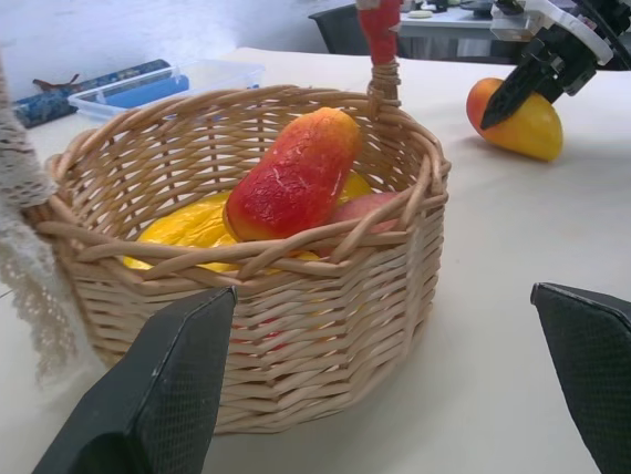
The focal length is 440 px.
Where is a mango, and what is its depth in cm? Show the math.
Pixel: (287, 196)
Edges: (265, 154), (332, 210)
Apparent span = √((332 − 265)² + (210 − 154)²) = 87 px
Physical span ≈ 4.5 cm
Distance from the camera = focal length × physical span / apparent span = 440 × 4.5 / 87 = 22.8 cm
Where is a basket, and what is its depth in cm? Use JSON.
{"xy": [324, 326], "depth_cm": 16.7}
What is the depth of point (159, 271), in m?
0.145
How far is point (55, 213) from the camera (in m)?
0.162
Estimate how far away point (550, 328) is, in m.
0.095
